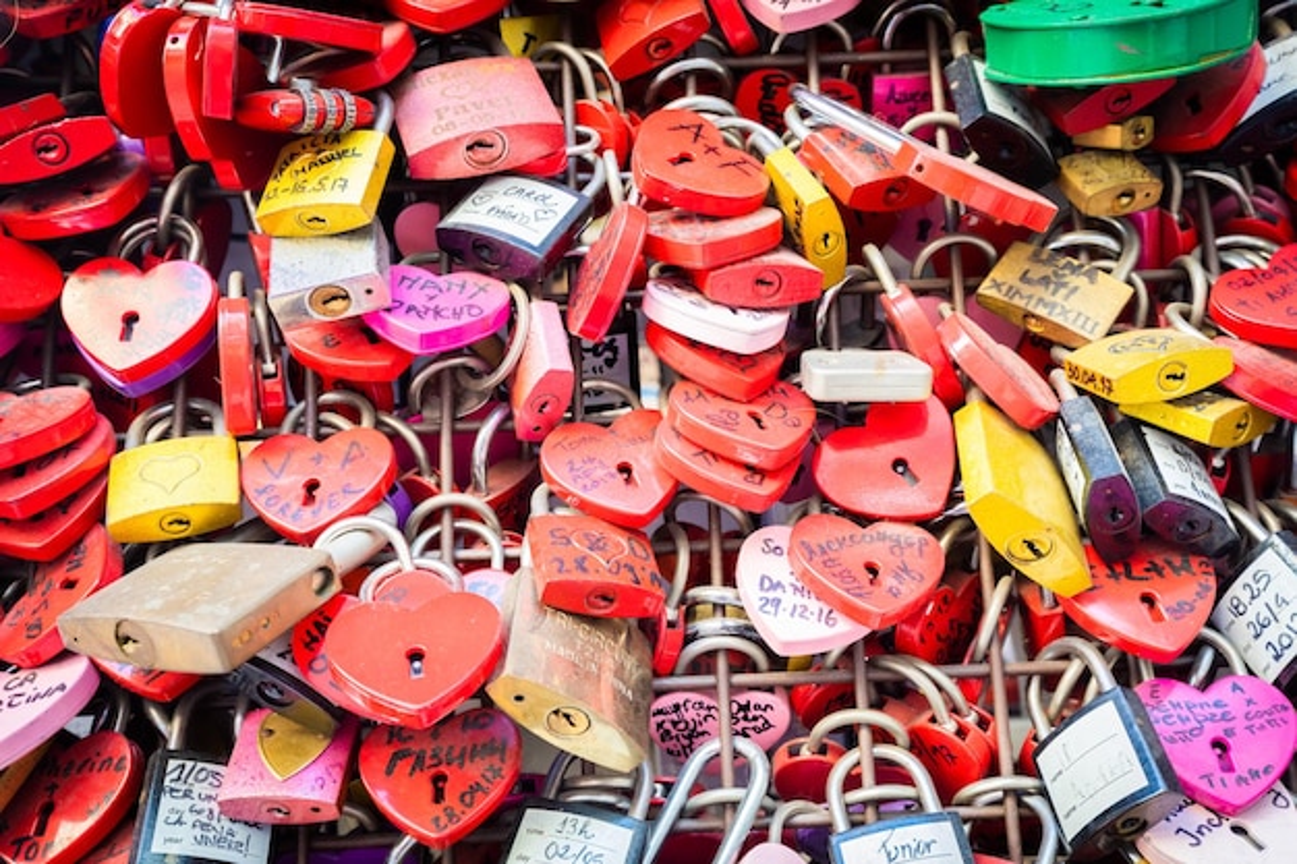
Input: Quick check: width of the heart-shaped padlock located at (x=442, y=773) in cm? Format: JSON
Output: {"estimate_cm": 3.7}
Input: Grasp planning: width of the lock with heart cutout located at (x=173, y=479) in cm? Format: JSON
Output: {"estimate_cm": 3.4}
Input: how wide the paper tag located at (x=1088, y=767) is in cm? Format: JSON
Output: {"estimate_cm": 2.7}
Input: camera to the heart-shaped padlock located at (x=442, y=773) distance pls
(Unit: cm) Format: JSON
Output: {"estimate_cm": 56.1}
